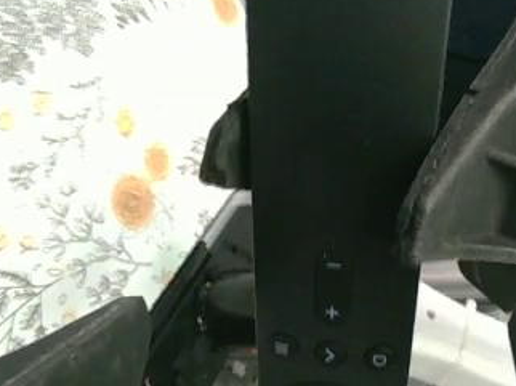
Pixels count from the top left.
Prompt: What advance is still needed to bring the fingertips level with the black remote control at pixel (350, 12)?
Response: 2.1 cm

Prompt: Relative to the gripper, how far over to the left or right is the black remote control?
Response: right by 0.4 cm

